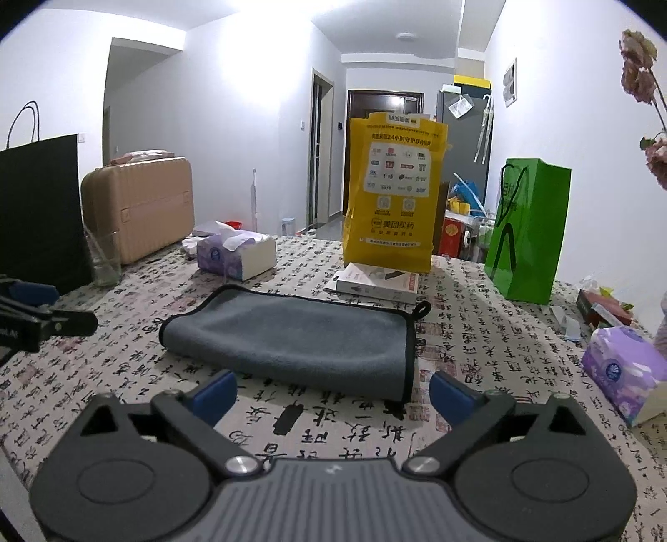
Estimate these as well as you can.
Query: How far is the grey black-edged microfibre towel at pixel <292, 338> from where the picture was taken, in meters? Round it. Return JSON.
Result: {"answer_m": 0.4}
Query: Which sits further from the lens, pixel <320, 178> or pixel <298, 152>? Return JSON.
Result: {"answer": "pixel <320, 178>"}
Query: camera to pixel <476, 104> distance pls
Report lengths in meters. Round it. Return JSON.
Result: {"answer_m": 2.4}
